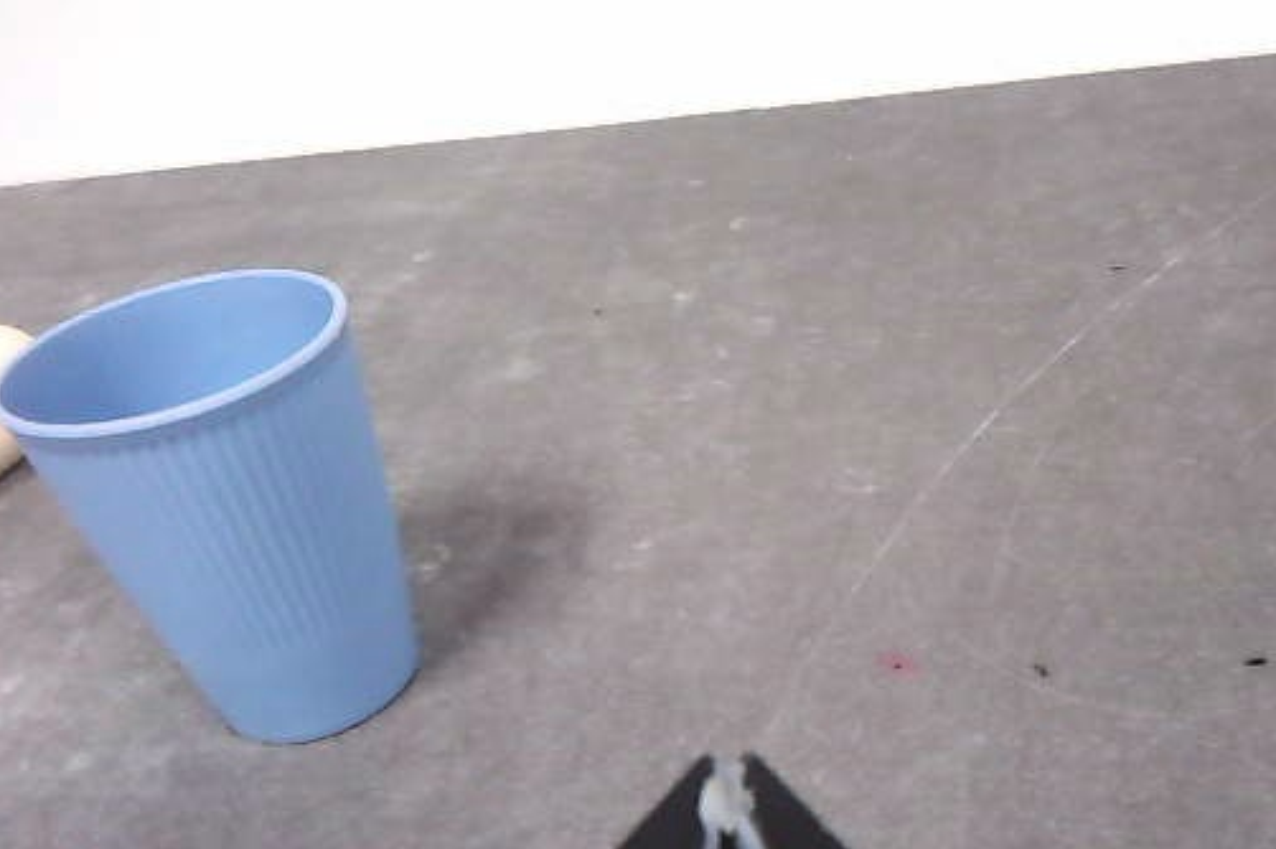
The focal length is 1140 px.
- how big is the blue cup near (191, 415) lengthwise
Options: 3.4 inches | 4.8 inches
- 4.8 inches
